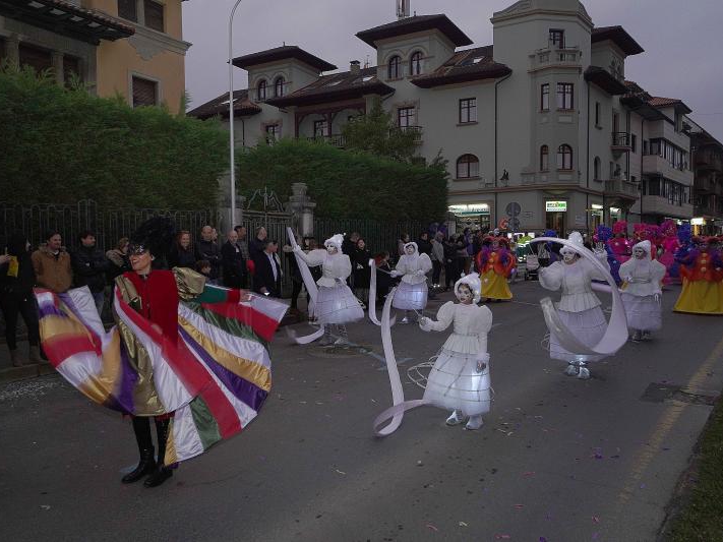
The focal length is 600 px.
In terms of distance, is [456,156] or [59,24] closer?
[59,24]

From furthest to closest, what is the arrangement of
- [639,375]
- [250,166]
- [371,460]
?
1. [250,166]
2. [639,375]
3. [371,460]

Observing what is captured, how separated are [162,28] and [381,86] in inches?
798

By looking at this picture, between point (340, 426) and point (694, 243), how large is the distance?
12.7 metres

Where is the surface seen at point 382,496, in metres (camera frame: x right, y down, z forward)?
(0.15, 1.62, 4.28)

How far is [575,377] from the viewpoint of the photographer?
25.5ft

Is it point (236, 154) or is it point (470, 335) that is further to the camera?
point (236, 154)

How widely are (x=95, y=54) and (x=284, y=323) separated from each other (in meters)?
12.6

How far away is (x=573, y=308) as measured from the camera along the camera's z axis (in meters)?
8.04

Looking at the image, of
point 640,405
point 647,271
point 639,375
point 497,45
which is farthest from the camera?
point 497,45

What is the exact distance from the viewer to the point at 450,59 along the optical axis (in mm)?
41123

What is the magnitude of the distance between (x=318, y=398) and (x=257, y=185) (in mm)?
14077

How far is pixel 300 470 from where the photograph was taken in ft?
15.5

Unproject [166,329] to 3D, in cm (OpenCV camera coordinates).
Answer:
(-145, 44, 438)

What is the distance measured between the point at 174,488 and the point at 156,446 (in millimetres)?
900

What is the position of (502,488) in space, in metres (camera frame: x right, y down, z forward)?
(1.04, 1.61, 4.42)

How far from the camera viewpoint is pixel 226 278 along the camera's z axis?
11.7 metres

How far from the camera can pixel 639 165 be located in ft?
164

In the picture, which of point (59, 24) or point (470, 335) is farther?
point (59, 24)

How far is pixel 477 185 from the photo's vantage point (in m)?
39.3

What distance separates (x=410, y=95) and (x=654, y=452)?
37576mm

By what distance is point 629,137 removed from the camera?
4637 centimetres

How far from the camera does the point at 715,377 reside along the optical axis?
7.72 m
